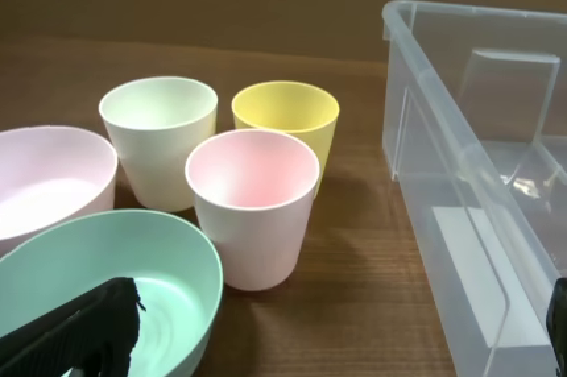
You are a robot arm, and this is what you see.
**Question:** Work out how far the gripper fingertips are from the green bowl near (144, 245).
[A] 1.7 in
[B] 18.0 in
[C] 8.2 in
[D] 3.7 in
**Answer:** C

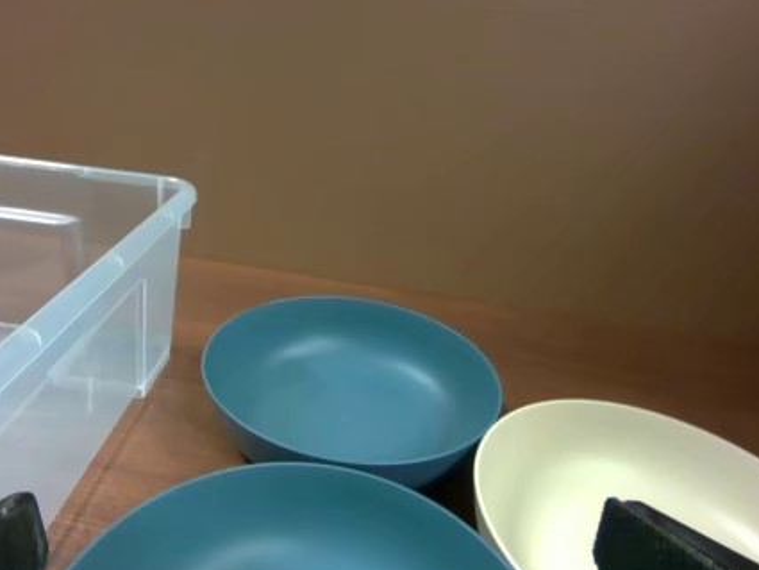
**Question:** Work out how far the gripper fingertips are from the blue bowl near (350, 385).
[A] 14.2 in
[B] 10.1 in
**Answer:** A

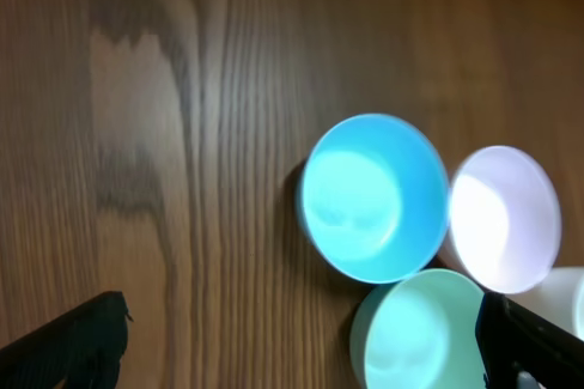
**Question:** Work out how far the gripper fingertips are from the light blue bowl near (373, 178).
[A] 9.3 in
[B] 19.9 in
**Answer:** A

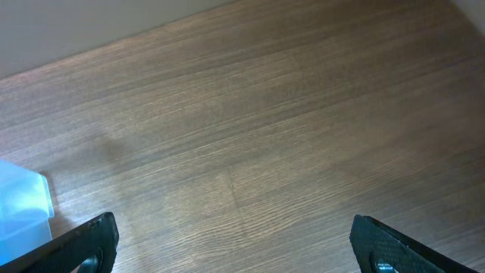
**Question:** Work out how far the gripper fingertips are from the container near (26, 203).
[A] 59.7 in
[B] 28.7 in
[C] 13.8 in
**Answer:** C

